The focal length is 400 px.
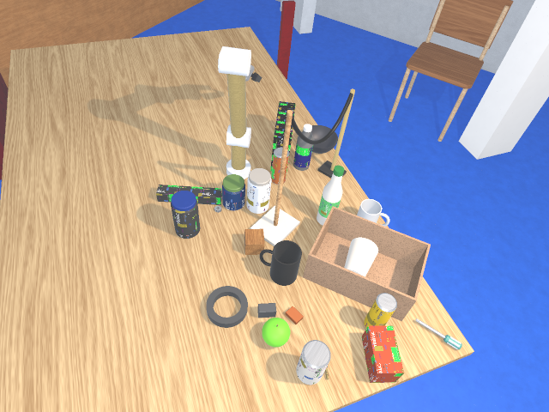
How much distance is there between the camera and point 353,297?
1.137 m

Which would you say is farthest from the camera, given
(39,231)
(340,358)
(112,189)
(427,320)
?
(112,189)

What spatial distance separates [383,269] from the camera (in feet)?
3.998

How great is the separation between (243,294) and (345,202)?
0.508 m

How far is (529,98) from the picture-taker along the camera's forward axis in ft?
8.033

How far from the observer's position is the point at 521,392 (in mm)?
1752

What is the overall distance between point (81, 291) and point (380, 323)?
810mm

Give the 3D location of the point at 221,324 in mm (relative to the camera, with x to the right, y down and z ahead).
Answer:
(-138, 309, 1048)

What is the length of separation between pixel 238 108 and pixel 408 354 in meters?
0.825

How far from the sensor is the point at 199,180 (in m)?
1.407

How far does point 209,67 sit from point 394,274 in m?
1.286

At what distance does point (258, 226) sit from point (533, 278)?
1.722 metres

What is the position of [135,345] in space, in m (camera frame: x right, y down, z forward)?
(-0.353, 0.353, 1.015)

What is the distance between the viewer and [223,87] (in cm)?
179.1

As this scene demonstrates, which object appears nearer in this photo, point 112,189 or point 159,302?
point 159,302

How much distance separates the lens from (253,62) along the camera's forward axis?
6.414 feet

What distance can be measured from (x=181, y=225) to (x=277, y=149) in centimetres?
40.9

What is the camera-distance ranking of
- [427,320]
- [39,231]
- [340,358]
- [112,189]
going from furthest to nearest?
[112,189], [39,231], [427,320], [340,358]

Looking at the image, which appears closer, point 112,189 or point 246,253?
point 246,253

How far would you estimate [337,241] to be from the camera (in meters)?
1.276

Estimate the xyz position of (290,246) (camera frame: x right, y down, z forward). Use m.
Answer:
(0.045, 0.116, 1.144)

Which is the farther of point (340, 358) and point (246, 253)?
point (246, 253)

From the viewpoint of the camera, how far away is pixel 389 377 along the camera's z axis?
97.1 centimetres
